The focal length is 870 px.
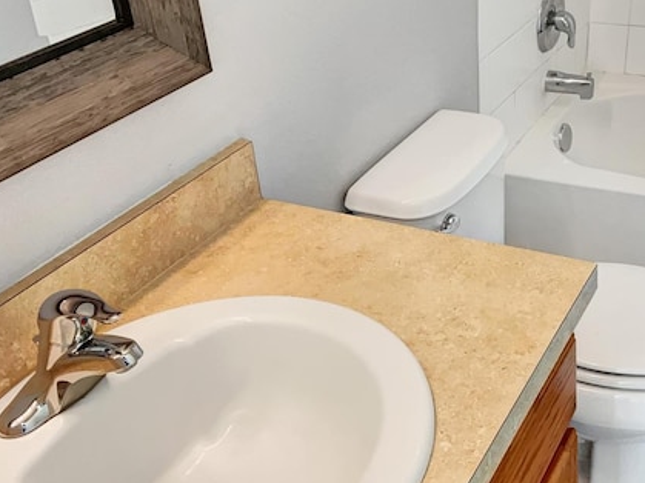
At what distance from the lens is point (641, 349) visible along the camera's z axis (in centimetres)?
155

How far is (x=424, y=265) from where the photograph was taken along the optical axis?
106 centimetres

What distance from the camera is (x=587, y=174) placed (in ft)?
7.16

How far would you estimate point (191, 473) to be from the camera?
38.1 inches

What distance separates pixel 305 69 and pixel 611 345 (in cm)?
75

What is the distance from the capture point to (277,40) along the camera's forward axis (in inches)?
50.2

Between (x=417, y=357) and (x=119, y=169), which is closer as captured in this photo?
(x=417, y=357)

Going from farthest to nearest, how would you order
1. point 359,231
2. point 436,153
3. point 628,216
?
point 628,216 → point 436,153 → point 359,231

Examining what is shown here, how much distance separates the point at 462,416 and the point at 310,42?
725mm

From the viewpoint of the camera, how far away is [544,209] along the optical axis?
7.29 feet

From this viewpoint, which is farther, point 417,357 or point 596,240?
point 596,240

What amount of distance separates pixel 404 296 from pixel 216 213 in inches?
12.3

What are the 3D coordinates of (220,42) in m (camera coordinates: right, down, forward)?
(-0.13, -0.26, 1.17)

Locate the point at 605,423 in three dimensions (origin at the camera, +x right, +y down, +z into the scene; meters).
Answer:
(0.51, 0.33, 1.56)

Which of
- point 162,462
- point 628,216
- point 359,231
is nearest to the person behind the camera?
point 162,462

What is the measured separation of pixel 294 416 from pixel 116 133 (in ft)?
1.29

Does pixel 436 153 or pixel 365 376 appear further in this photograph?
pixel 436 153

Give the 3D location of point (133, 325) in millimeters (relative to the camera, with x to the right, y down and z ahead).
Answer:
(-211, 94, 981)

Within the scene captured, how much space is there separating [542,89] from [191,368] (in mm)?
1705

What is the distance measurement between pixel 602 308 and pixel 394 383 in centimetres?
94

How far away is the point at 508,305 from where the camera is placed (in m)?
0.96

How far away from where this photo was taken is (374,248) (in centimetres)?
111

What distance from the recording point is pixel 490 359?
34.9 inches
